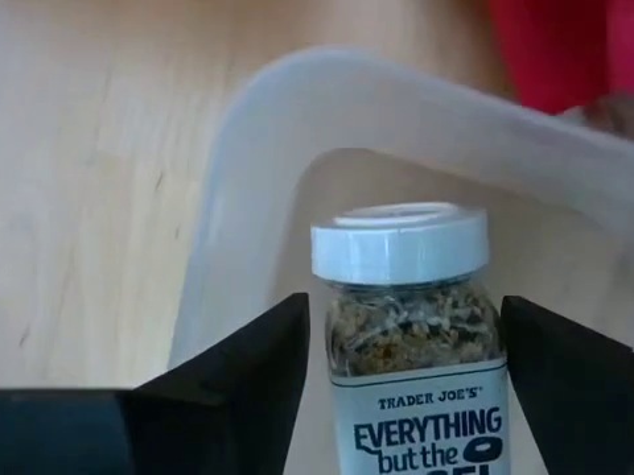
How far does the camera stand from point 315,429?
0.141 m

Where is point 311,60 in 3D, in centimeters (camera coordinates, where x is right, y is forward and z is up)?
(-0.1, 12.4, 5.1)

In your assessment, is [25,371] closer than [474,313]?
No

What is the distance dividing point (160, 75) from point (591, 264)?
14.3 centimetres

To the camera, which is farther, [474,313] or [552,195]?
[552,195]

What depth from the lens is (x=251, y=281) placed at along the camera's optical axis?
135mm

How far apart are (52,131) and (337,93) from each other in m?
0.084

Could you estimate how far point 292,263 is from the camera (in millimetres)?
134

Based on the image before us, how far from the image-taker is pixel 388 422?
0.087 meters

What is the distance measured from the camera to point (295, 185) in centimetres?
13.0

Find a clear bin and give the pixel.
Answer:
(328, 107)

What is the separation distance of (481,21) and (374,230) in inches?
3.07

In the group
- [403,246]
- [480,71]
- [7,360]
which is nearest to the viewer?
[403,246]

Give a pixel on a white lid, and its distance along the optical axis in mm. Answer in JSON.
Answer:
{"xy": [399, 240], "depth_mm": 85}

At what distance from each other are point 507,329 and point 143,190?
0.109m

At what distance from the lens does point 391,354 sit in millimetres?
87

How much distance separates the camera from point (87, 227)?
0.444 ft

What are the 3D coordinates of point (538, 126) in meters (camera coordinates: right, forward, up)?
(0.066, 0.123, 0.034)

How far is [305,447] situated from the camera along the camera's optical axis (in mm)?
143
